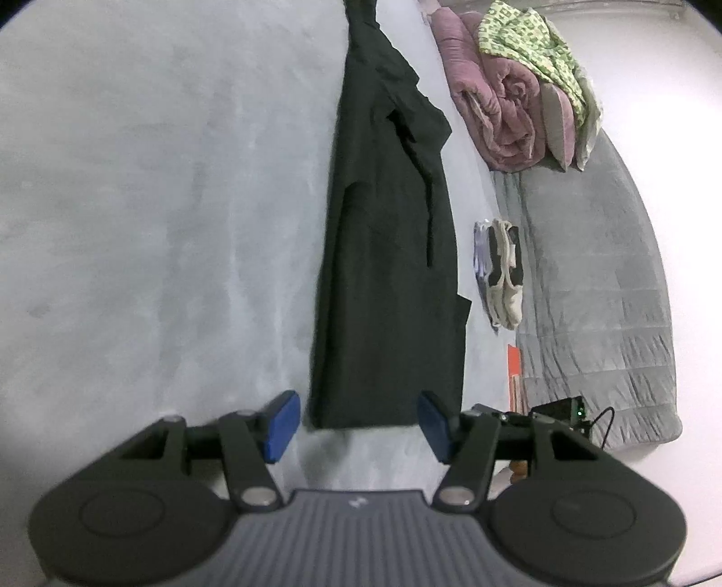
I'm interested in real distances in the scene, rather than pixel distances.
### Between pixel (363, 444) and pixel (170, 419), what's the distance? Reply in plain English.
As the crow flies, pixel (363, 444) to pixel (170, 419) is 12.8 centimetres.

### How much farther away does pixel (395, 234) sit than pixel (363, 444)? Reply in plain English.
Subtracting the depth of pixel (363, 444) from that of pixel (395, 234) gives 6.9 centimetres.

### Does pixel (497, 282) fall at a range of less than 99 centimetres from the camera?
yes

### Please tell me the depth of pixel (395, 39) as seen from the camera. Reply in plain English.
The camera's distance to pixel (395, 39) comes out to 41.7 centimetres.

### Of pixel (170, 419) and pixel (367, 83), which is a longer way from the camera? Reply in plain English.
Comparing pixel (170, 419) with pixel (367, 83), the object at greater depth is pixel (367, 83).

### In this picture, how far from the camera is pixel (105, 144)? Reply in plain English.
As far as I can tell, pixel (105, 144) is 7.5 centimetres from the camera.

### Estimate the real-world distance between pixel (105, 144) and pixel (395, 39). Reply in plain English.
Measured in 3D, the distance from pixel (105, 144) to pixel (395, 39) is 55.3 centimetres.

